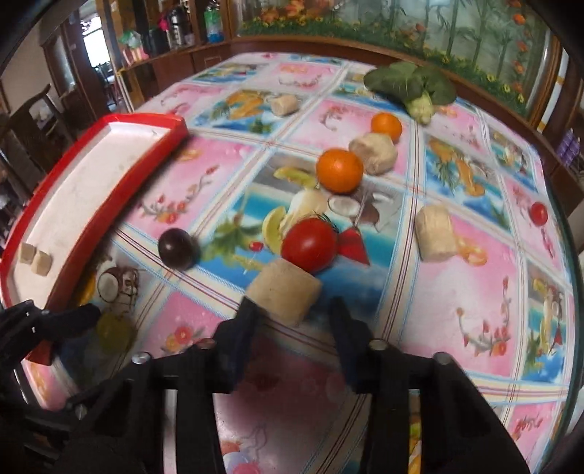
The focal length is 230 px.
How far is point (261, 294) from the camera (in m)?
0.10
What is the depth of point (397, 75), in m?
0.23
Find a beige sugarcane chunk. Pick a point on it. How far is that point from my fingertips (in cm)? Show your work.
Where the fingertips would meet: pixel (291, 305), depth ≈ 12.9 cm
Beige sugarcane chunk: pixel (283, 288), depth ≈ 10.5 cm
Ahead = object depth - fingertip depth = 10.5 - 12.9 = -2.4 cm
Right of the fingertips ≈ -0.4 cm
Down from the fingertips ≈ -1.5 cm
Straight-line distance = √(ahead² + right² + down²) = √((-2.4)² + (-0.4)² + (-1.5)²) = 2.9 cm
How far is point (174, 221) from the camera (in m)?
0.16
